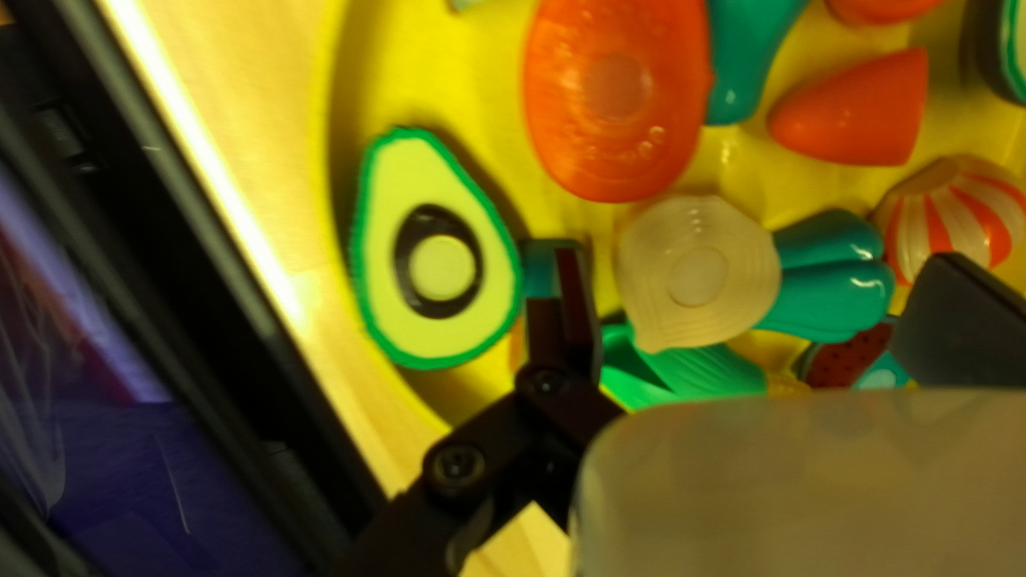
Were this image turned on its side counterclockwise, would the beige slice seen at column 701, row 268 be shown above or below the striped ball? Below.
Splitting the image with a vertical line between the beige slice seen at column 701, row 268 and the striped ball, is the striped ball in the left or right part? Right.
